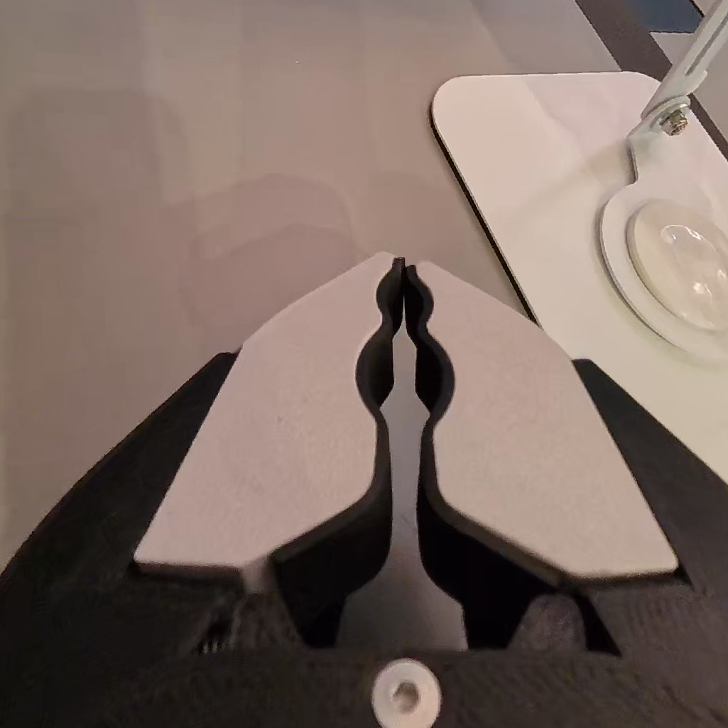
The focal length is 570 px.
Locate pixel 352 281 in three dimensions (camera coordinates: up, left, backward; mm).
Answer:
(17, 2, -115)

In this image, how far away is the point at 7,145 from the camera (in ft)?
0.56

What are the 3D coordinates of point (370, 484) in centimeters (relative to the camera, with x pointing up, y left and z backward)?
(-1.5, -0.1, -7.6)

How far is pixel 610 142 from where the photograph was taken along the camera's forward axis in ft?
0.83

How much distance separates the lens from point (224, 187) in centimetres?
18.7

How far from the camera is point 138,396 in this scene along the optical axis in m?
0.16

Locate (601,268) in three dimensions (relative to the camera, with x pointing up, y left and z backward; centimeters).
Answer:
(4.0, -9.7, -22.2)

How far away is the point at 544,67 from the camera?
266mm

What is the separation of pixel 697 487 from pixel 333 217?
5.89 inches

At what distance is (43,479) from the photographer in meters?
0.14

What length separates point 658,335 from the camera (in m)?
0.22

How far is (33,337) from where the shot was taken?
0.15m

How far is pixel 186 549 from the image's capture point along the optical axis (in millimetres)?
71
